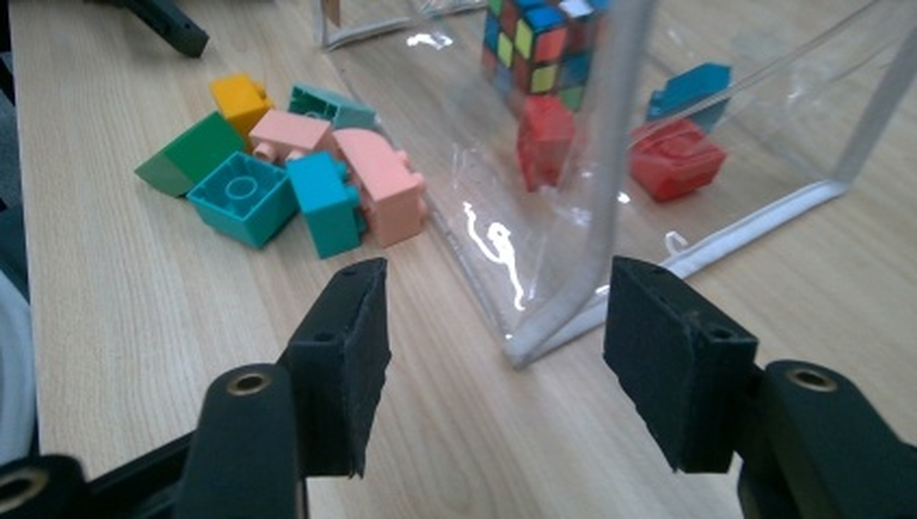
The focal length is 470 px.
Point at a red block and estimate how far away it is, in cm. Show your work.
Pixel: (675, 156)
Edge pixels: (642, 128), (699, 184)
Size in the image = √((699 - 642)² + (184 - 128)²) = 80 px
Physical size ≈ 3.9 cm
Depth = focal length · physical size / size in the image = 470 · 3.9 / 80 = 22.9 cm
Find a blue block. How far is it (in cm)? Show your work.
Pixel: (243, 200)
Edge pixels: (217, 168), (278, 229)
Size in the image = √((278 - 217)² + (229 - 168)²) = 86 px
Physical size ≈ 3.8 cm
Depth = focal length · physical size / size in the image = 470 · 3.8 / 86 = 20.8 cm
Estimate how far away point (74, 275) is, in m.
0.20
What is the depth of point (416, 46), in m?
0.31
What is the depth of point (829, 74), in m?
0.30
